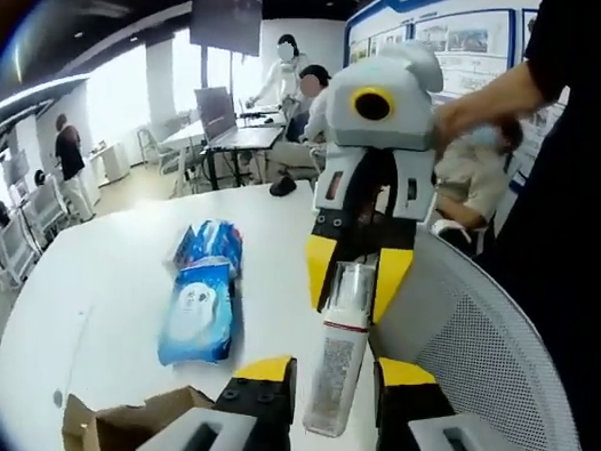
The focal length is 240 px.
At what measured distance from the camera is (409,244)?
0.139 m

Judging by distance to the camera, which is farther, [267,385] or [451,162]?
[451,162]

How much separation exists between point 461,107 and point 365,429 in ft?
1.292

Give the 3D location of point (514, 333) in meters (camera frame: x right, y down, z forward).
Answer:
(0.207, 0.104, 0.147)

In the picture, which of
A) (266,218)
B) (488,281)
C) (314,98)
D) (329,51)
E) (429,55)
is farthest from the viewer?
(329,51)

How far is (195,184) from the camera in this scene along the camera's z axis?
7.375 feet

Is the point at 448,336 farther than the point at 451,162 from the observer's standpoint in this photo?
No

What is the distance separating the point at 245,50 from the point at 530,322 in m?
1.194

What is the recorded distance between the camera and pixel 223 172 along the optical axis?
187.4 cm

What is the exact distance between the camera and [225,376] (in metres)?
0.272

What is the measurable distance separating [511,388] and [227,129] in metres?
1.192

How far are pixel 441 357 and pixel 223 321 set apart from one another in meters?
0.294

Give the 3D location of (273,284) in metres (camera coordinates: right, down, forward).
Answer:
(-0.048, 0.103, 0.413)

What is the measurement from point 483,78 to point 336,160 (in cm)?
155.1

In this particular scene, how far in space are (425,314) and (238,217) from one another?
489 mm

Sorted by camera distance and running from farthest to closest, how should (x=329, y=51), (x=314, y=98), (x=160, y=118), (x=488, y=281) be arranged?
(x=160, y=118) → (x=329, y=51) → (x=314, y=98) → (x=488, y=281)

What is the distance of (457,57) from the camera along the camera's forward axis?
106.7 centimetres

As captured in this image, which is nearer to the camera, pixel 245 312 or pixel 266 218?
pixel 245 312

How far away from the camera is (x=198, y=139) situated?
5.910 feet

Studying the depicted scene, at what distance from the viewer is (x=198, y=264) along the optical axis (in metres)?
0.399

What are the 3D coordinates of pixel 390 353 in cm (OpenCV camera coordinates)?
(12.3, 18.1, 28.9)

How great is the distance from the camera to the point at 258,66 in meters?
3.031

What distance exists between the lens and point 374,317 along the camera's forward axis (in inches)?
5.22
